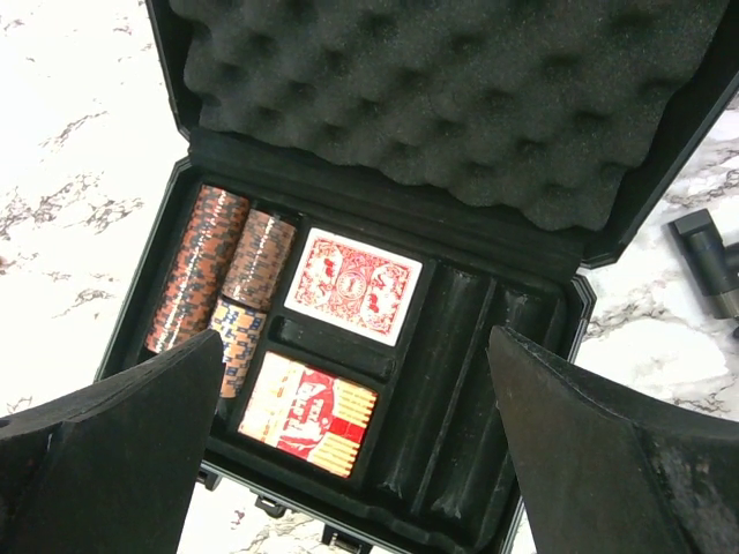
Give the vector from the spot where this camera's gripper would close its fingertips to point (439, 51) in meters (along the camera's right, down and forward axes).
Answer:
(0.042, -0.145, 0.098)

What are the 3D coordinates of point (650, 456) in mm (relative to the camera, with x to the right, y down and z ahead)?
(39, 25, 62)

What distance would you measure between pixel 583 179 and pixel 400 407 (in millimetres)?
200

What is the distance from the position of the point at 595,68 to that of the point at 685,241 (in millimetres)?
165

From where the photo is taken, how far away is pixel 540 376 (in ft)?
0.337

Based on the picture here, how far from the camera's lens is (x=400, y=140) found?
295 millimetres

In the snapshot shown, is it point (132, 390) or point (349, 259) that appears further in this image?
point (349, 259)

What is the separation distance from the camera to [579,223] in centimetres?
28.2

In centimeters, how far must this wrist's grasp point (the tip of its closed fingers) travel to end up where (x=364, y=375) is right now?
19.6

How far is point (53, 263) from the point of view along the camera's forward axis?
1.389ft

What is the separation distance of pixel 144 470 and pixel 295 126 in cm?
26.2

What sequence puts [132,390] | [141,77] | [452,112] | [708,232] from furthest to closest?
[141,77] > [708,232] > [452,112] > [132,390]

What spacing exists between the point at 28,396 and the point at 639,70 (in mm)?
547

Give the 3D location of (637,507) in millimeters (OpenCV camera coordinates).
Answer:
(39, 34, 66)

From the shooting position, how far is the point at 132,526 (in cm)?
9.2

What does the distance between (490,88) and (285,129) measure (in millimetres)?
143

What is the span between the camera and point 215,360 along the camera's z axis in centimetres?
14.1

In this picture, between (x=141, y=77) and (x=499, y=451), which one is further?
(x=141, y=77)

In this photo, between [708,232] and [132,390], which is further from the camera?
[708,232]

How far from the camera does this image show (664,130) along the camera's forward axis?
0.233m

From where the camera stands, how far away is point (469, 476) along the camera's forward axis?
32.0 cm

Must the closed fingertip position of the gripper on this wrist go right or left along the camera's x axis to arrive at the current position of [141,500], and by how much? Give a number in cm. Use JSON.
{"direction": "left", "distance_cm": 4.4}

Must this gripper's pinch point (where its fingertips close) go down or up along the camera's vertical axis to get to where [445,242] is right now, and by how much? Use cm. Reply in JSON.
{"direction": "up", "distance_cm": 4.5}

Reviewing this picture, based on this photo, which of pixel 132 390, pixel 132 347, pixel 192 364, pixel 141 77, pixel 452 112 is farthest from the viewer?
pixel 141 77

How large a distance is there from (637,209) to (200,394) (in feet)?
0.821

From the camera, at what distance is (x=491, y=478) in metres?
0.310

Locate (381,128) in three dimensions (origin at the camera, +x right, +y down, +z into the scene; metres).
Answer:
(0.006, -0.100, 0.298)
